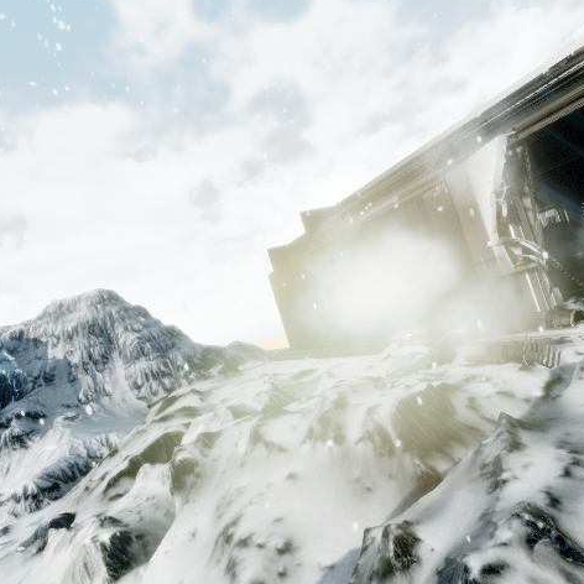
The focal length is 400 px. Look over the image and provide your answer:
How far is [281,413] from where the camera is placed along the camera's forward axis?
589 cm

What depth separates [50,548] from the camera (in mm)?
5620

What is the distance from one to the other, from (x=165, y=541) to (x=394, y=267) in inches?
252

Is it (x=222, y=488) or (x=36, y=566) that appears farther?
(x=36, y=566)

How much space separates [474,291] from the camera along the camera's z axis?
730 cm

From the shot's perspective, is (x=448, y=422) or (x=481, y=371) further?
(x=481, y=371)

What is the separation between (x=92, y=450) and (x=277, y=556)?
823 cm

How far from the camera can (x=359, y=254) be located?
949 centimetres

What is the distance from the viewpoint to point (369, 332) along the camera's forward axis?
32.5 feet

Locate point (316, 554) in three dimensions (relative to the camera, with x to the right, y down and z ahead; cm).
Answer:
(21, 224, 337)

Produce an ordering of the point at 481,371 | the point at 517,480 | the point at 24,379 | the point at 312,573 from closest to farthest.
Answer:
the point at 517,480 → the point at 312,573 → the point at 481,371 → the point at 24,379

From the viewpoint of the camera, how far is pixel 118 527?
514 cm

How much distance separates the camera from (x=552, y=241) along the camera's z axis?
13.7 metres

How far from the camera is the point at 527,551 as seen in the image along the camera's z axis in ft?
6.62

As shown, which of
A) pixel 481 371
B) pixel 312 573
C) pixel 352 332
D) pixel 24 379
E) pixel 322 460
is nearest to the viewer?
pixel 312 573

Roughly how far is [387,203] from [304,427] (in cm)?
577

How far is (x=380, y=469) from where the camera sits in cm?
385

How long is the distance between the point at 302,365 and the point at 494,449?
7.61 m

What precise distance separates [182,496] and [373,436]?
3112 millimetres

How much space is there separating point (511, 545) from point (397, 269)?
681 centimetres

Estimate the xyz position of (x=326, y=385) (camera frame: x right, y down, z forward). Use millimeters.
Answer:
(670, 1843, 7793)

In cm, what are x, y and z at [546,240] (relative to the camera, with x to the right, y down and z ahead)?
(890, -179, 1382)

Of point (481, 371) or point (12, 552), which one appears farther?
point (12, 552)
